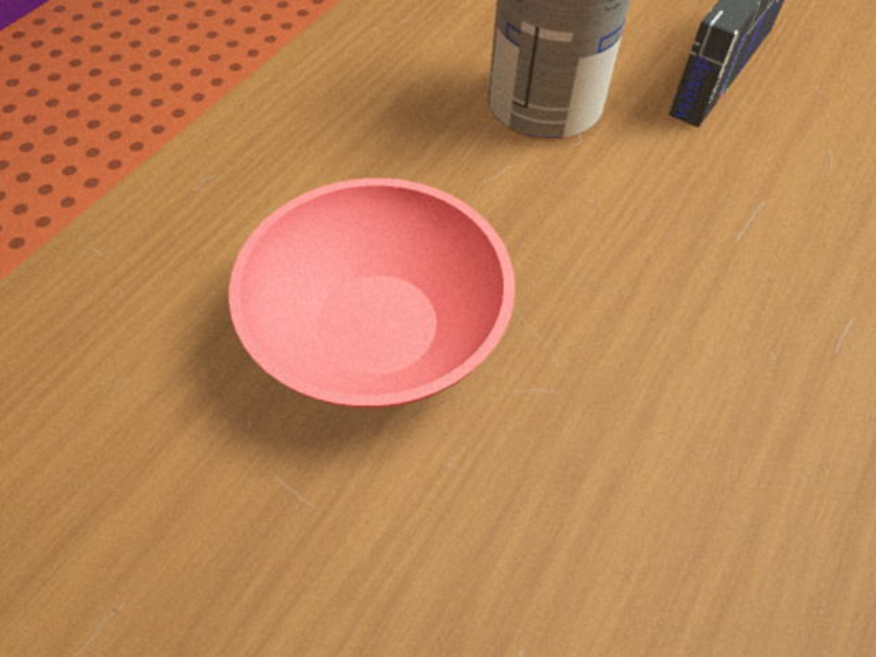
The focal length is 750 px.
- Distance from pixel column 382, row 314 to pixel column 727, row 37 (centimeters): 22.4
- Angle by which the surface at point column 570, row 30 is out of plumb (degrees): 0
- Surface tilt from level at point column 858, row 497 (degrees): 0
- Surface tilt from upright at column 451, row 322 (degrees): 51
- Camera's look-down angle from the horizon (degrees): 56
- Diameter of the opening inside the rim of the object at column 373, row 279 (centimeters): 10.9
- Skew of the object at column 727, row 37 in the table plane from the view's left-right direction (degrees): 55
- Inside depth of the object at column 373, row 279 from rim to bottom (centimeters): 3.2
